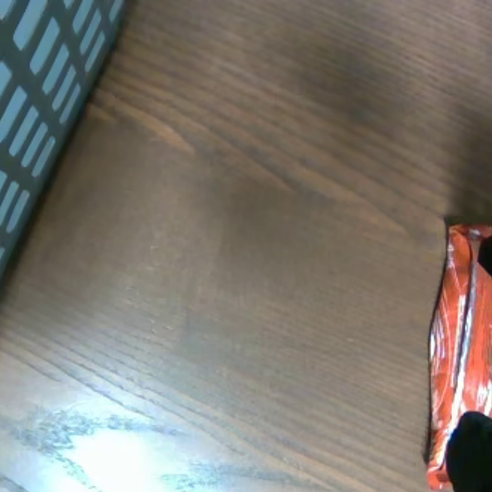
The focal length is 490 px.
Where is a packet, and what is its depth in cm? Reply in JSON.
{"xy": [465, 358], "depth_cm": 33.3}
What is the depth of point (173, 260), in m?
0.336
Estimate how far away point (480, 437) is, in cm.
8.4
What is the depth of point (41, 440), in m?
0.322
